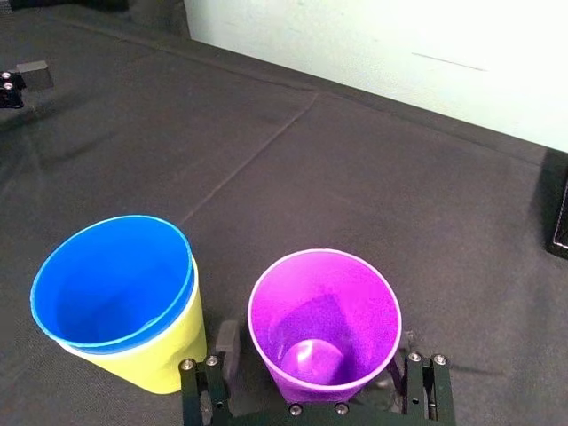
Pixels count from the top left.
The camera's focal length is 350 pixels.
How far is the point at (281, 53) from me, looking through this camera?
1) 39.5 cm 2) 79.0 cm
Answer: 2
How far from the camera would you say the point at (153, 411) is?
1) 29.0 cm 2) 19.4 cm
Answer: 2
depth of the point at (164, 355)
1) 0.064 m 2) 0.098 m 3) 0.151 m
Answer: 3
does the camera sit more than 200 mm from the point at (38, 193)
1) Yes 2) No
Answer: 1
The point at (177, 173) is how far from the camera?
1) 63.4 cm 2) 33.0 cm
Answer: 2
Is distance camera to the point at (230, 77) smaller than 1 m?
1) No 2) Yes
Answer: 2
